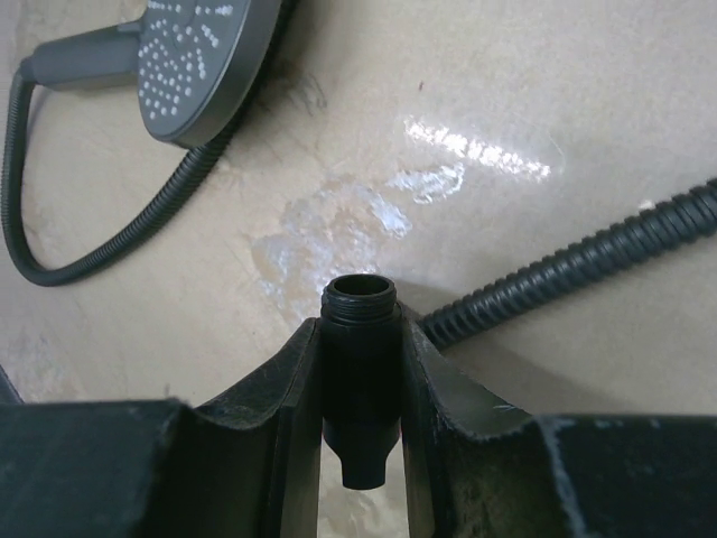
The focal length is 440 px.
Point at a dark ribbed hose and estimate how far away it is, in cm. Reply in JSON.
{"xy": [683, 219], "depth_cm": 11.4}
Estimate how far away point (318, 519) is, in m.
0.204
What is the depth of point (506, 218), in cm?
15.0
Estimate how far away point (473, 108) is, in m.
0.155
